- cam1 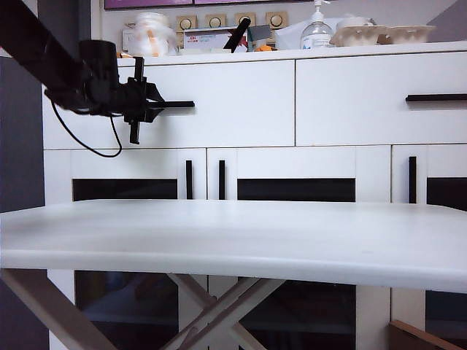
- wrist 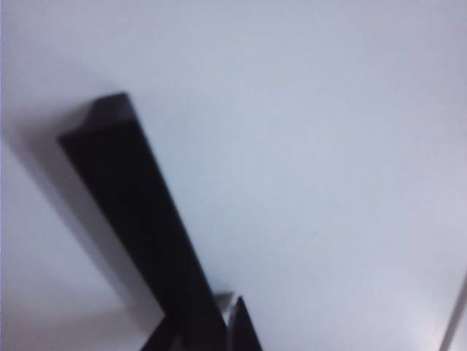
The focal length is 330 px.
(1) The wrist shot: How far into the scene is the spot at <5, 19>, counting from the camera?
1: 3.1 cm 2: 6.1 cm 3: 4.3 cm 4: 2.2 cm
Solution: 2
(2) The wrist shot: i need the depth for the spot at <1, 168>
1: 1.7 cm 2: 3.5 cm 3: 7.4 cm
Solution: 3
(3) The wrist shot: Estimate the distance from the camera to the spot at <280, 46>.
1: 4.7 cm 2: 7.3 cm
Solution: 2
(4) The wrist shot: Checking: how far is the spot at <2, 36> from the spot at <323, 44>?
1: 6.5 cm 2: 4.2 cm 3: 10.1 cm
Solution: 1
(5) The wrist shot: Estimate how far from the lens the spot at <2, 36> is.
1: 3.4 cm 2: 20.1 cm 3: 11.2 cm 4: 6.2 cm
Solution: 4
